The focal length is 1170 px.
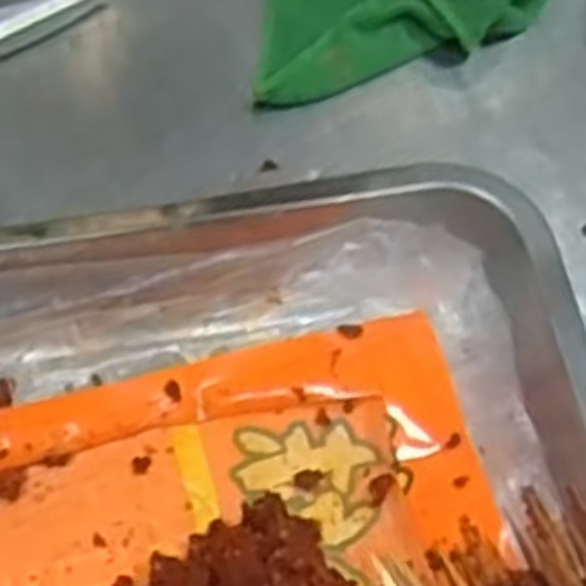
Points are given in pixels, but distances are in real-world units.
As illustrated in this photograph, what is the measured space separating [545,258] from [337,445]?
0.101 meters

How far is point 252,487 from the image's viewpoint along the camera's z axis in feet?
1.398

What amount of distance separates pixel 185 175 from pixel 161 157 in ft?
0.048

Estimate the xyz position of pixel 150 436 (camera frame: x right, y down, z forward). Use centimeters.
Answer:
(-5.3, 5.4, 43.6)

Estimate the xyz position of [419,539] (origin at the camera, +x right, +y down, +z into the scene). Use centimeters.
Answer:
(4.4, 8.7, 41.0)

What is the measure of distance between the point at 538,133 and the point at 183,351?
186 millimetres

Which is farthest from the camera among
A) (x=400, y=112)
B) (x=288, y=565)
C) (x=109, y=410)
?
(x=400, y=112)

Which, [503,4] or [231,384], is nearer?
[231,384]

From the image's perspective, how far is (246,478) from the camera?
1.404ft

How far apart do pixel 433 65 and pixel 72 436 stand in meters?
0.238

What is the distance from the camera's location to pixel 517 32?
54.3 centimetres

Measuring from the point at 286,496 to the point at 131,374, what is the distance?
0.261 ft

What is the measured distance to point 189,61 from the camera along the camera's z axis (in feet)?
1.744

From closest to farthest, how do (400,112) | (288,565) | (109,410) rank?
(288,565)
(109,410)
(400,112)

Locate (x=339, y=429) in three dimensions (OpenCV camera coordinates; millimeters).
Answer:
(17, 51, 437)

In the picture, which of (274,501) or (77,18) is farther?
(77,18)

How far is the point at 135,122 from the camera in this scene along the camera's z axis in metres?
0.520

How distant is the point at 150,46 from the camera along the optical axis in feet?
1.759

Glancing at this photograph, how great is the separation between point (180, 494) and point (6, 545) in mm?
65

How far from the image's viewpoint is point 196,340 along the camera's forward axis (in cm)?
45.9

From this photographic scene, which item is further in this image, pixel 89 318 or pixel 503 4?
pixel 503 4

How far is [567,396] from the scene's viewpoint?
1.350ft

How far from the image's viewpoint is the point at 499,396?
0.422 meters
